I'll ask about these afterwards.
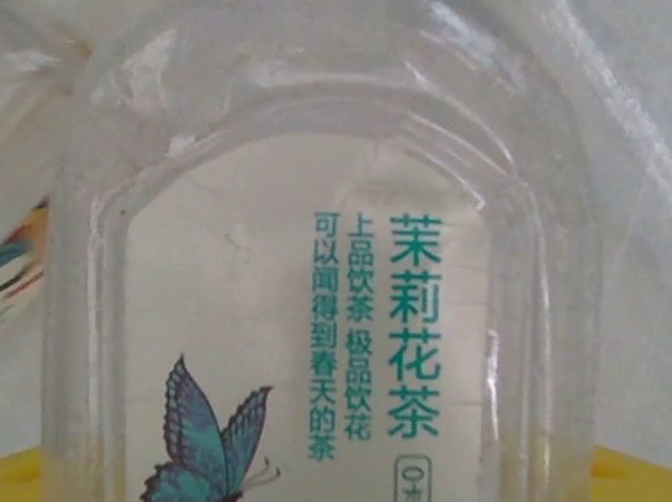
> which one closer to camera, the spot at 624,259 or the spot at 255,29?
The spot at 255,29.
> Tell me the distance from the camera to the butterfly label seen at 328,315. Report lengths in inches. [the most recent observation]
2.3 inches.
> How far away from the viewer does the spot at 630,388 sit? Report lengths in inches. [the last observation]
6.0 inches.
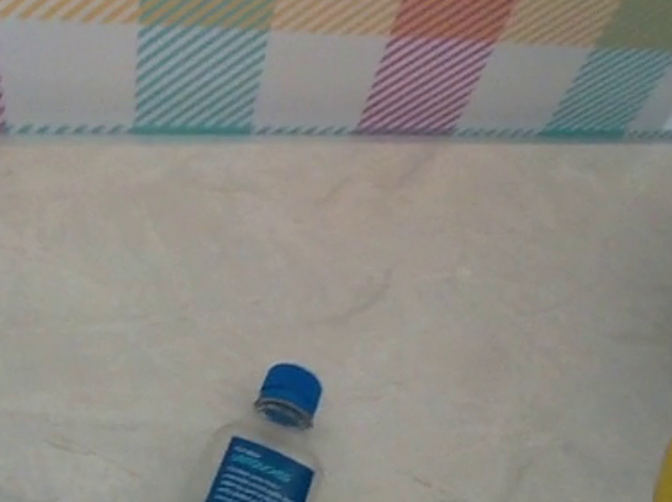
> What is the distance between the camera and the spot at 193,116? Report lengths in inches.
20.1 inches.
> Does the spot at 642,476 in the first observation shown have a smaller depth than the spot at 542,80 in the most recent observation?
Yes.
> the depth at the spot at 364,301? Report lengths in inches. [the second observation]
17.5 inches.
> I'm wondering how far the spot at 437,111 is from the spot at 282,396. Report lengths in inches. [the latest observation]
12.1 inches.
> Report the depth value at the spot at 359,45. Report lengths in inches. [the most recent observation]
19.5 inches.
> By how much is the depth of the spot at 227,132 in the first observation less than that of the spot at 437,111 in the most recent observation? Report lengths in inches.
20.0 inches.
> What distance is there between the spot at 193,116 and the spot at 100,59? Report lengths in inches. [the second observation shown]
3.3 inches.
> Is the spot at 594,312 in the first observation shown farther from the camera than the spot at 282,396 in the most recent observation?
No.
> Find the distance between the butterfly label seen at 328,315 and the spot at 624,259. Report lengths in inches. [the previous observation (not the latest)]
4.5 inches.
